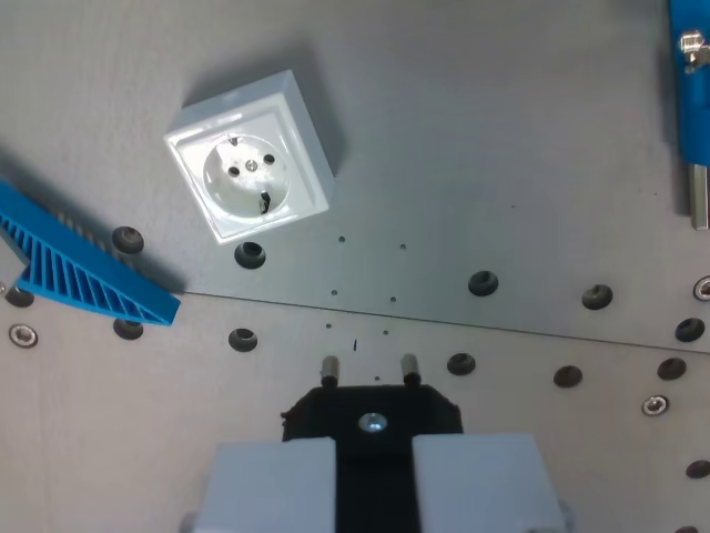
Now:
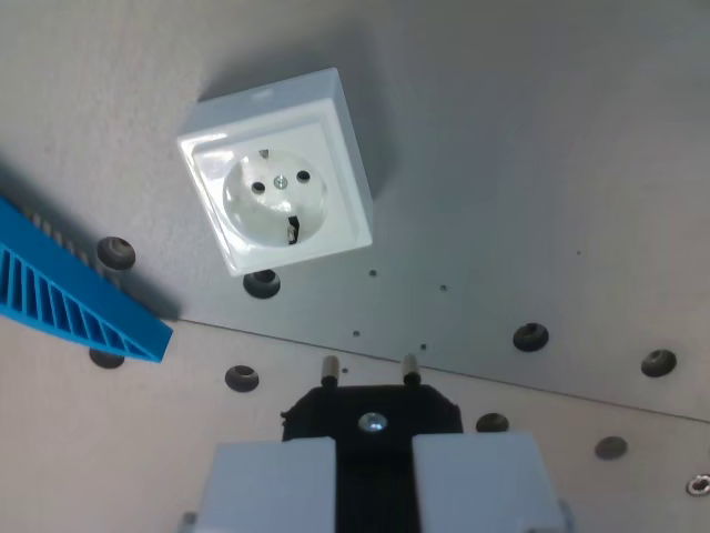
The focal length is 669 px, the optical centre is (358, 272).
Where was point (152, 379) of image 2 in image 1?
[168, 346]
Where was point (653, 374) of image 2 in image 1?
[594, 307]
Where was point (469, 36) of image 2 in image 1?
[395, 33]
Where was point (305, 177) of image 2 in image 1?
[271, 159]
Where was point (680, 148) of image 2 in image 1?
[583, 109]
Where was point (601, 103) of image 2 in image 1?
[511, 78]
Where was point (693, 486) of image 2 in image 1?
[648, 407]
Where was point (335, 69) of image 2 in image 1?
[290, 70]
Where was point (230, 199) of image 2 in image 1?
[210, 181]
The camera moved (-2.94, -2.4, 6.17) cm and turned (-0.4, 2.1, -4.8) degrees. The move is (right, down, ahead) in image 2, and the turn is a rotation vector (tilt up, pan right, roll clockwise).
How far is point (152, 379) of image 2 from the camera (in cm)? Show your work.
In image 1: (168, 346)
Lens distortion: small
Without the rotation = (168, 346) rotated by (0.4, -2.1, 4.8) degrees = (136, 325)
Parallax in y = 325 - 379 = -54 px
Pixels from centre = 325 - 272 = 53 px
Depth = (focal length * move down - pixels from centre * move ahead) / parallax = (669 * (-2.4) - 53 * 6.17) / (-54) = (-1605.6 - 327.01) / (-54) = -1932.61 / (-54) = 35.8 cm
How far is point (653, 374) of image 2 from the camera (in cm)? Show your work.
In image 1: (594, 307)
Lens distortion: small
Without the rotation = (594, 307) rotated by (0.4, -2.1, 4.8) degrees = (563, 320)
Parallax in x = 563 - 653 = -90 px
Pixels from centre = 563 - 358 = 205 px
Depth = (focal length * move right - pixels from centre * move ahead) / parallax = (669 * (-2.94) - 205 * 6.17) / (-90) = (-1966.86 - 1264.85) / (-90) = -3231.71 / (-90) = 35.9 cm
